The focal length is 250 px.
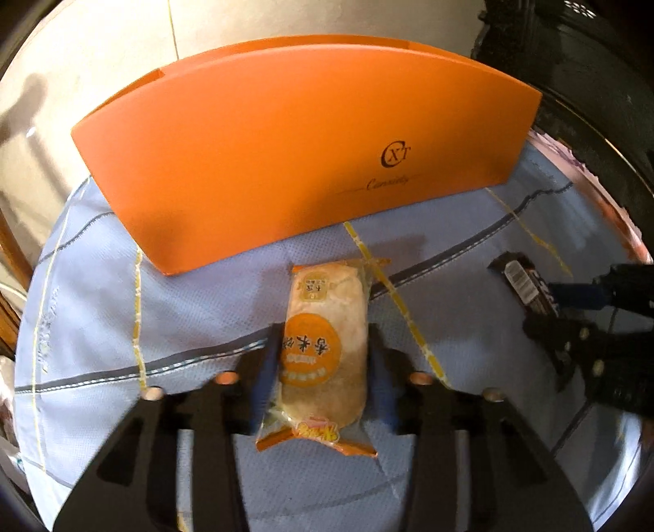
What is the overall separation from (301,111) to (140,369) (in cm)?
16.8

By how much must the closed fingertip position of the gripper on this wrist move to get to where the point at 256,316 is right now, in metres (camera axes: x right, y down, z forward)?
(-0.037, -0.009, 0.005)

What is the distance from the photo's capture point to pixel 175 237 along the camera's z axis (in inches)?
5.02

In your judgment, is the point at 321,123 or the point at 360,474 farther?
the point at 321,123

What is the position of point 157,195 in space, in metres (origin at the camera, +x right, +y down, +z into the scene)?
(-0.084, -0.038, 0.103)

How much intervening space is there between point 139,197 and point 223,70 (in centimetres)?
7.4

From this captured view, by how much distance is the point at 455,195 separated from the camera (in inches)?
7.62

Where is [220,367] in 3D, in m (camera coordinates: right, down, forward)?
(-0.055, 0.052, 0.118)

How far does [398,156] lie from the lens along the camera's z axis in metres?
0.143

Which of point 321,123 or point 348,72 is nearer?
point 348,72

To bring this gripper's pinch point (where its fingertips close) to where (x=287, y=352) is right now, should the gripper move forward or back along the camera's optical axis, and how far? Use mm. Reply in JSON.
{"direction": "back", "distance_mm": 30}

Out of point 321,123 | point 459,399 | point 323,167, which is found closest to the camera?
point 459,399

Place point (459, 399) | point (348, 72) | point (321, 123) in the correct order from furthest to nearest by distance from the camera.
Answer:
point (321, 123) → point (348, 72) → point (459, 399)

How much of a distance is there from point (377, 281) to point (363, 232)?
40 millimetres

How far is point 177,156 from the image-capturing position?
0.094m

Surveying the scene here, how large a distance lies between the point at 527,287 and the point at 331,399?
0.132 meters

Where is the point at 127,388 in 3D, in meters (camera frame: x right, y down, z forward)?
(-0.119, 0.072, 0.105)

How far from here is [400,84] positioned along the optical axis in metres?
0.102

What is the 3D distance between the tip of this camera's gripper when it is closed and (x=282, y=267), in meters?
0.050

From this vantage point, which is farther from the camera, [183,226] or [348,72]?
[183,226]

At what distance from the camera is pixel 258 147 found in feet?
0.360

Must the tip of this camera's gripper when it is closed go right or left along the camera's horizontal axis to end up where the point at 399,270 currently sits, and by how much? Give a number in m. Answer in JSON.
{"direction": "right", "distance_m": 0.048}

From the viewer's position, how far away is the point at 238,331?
0.130m

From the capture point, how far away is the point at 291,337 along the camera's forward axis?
0.104 metres

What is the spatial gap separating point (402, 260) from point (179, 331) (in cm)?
14.6

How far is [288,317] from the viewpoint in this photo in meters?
0.112
